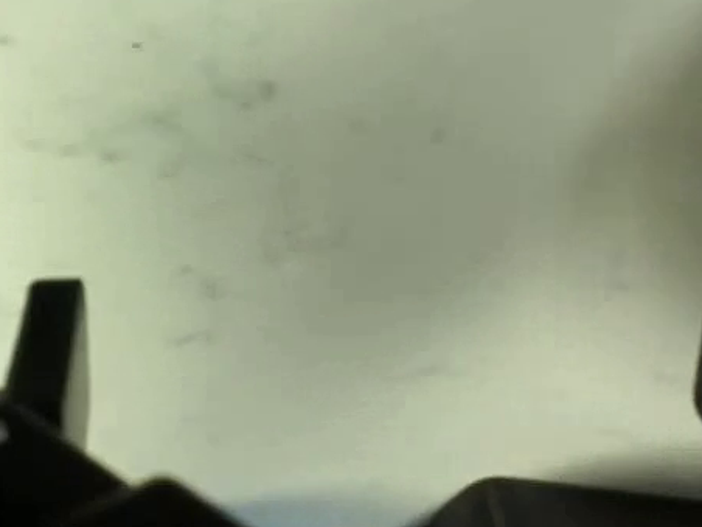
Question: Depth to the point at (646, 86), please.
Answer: The depth is 302 mm.

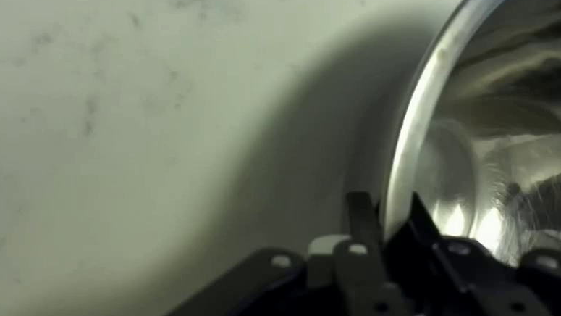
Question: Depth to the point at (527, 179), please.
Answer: The depth is 242 mm.

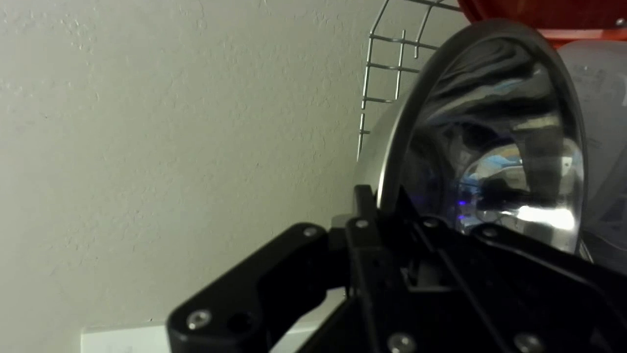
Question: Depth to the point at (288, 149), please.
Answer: The depth is 550 mm.

